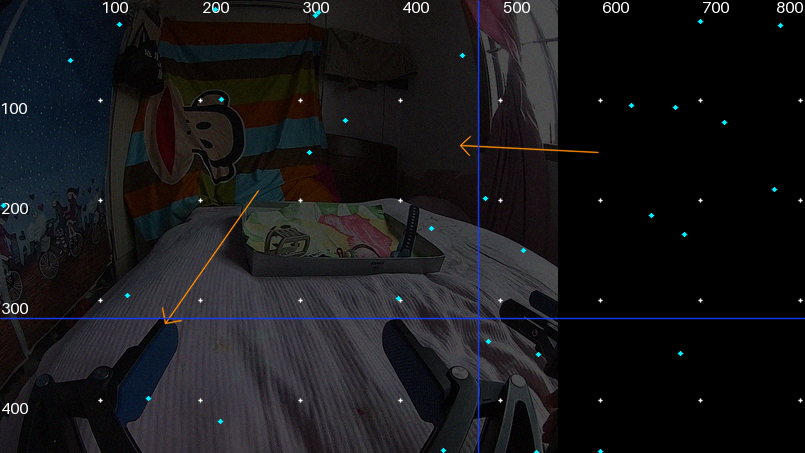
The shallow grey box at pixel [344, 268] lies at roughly 0.326 m from the camera.
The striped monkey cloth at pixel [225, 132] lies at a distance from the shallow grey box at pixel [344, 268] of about 1.411 m.
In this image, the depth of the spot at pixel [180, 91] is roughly 1.336 m.
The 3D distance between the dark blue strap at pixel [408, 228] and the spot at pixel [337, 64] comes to 1.729 m.
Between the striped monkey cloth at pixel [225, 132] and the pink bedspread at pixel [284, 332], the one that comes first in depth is the pink bedspread.
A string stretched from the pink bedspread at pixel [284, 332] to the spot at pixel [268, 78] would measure 1.773 m.
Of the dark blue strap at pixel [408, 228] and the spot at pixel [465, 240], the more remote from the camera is the spot at pixel [465, 240].
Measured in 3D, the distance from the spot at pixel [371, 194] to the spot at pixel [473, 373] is 1.779 m.
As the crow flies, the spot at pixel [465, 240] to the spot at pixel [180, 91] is 1.659 m.
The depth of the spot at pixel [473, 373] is 0.148 m.
